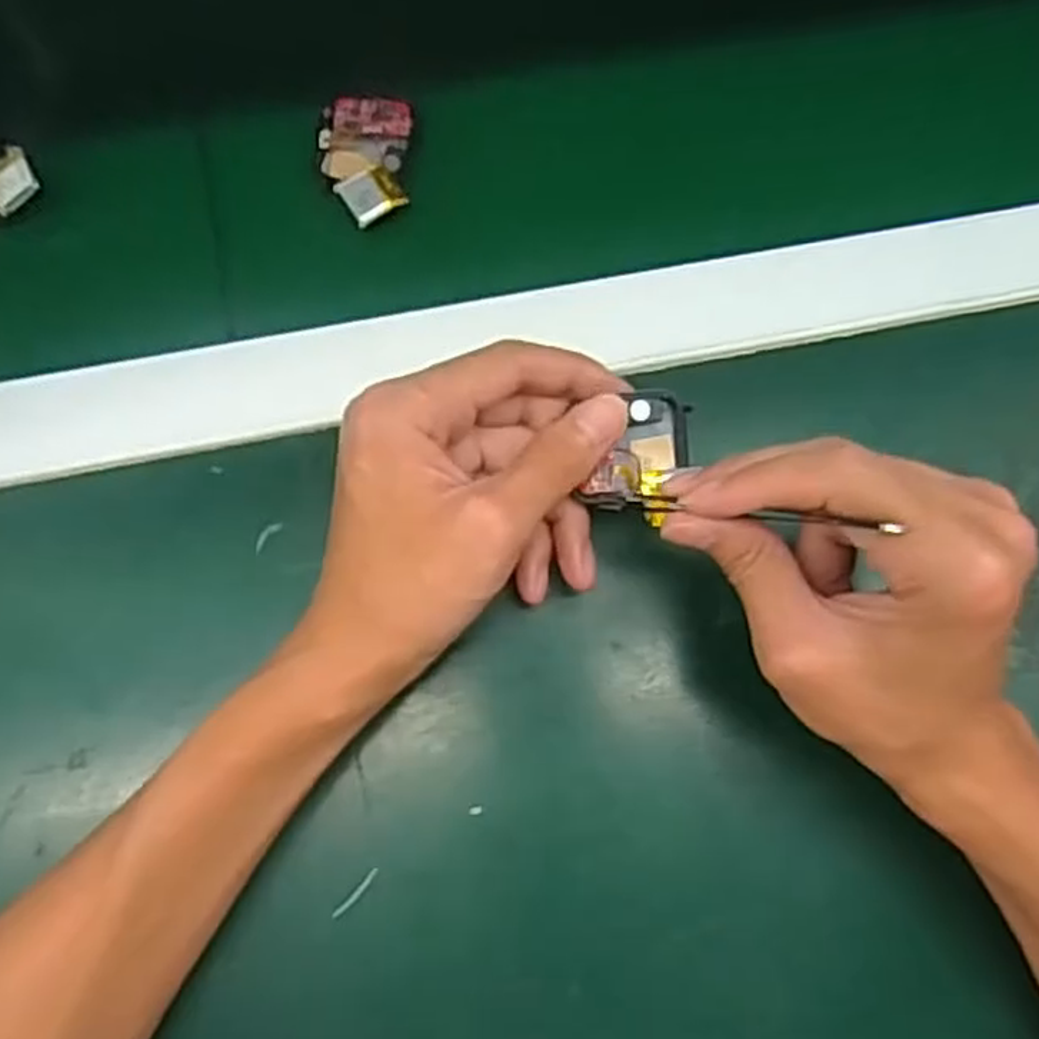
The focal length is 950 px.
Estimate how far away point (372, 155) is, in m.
0.38
